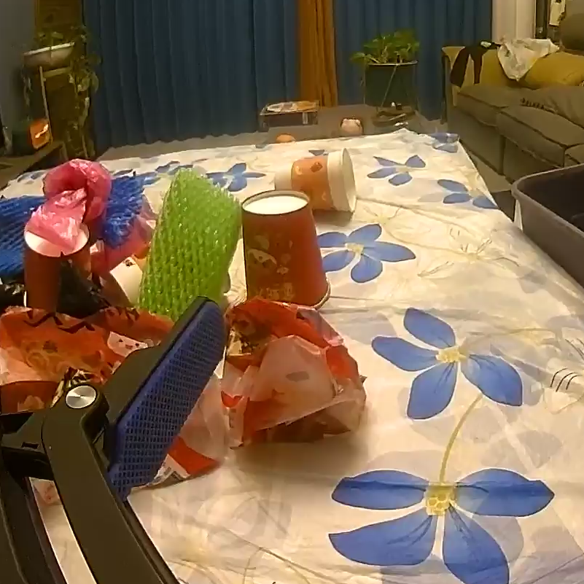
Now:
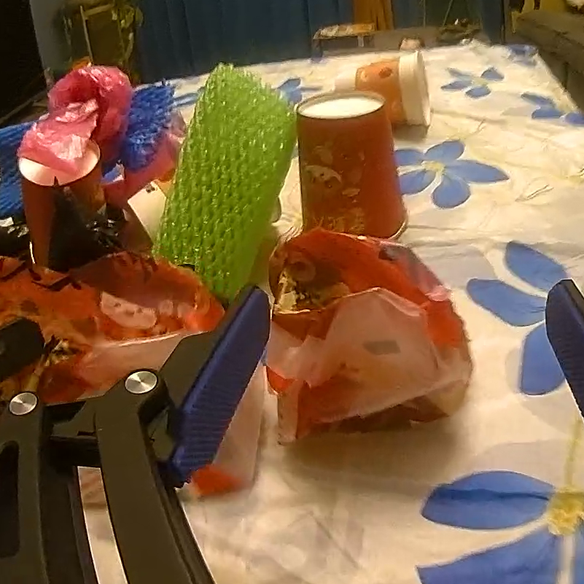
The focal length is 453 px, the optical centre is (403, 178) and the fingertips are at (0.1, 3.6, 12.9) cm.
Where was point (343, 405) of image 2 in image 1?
[274, 417]
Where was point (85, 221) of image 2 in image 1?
[85, 286]
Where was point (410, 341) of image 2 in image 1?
[316, 372]
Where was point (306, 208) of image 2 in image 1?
[249, 282]
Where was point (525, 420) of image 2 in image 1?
[410, 436]
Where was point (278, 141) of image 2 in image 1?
[226, 229]
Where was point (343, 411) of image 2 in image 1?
[274, 421]
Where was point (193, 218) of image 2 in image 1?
[164, 287]
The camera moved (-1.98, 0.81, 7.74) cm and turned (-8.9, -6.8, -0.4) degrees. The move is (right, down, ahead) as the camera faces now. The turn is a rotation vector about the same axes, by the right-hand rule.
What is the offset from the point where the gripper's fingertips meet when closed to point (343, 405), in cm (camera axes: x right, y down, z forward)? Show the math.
In image 1: (274, 417)
Lens distortion: too large to triangulate
Depth ≈ 13.8 cm
Right of the camera ≈ -2.0 cm
Down from the camera ≈ 7.6 cm
From the fingertips = (right, down, depth) − fingertips = (-2.0, 7.6, 13.8) − (0.1, 3.6, 12.9) = (-2.1, 4.0, 0.9) cm
Between the fingers? no
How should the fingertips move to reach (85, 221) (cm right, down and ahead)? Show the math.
In image 1: (85, 286)
Lens distortion: too large to triangulate
Depth ≈ 17.3 cm
Right of the camera ≈ -14.9 cm
Down from the camera ≈ 2.0 cm
From the fingertips = (right, down, depth) − fingertips = (-14.9, 2.0, 17.3) − (0.1, 3.6, 12.9) = (-15.0, -1.6, 4.4) cm
Between the fingers? no
